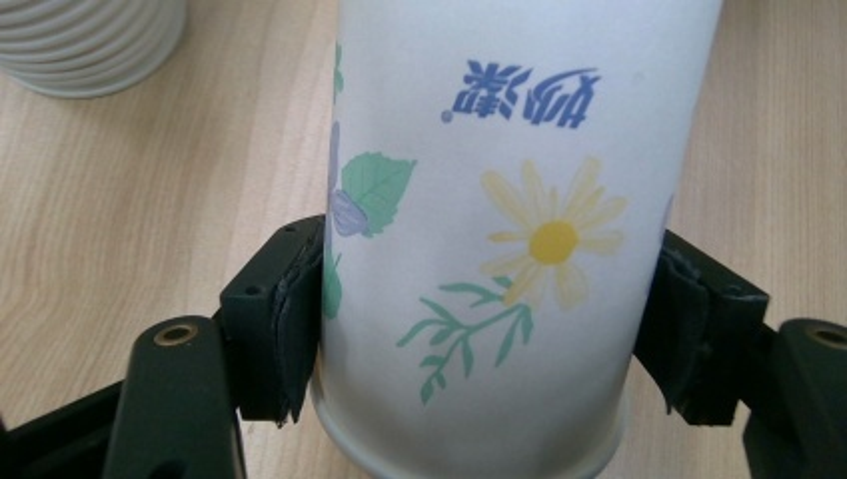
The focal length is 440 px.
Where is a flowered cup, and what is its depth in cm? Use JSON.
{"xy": [516, 102], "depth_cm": 4.3}
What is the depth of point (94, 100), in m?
0.155
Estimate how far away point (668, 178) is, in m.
0.054
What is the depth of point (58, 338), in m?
0.138
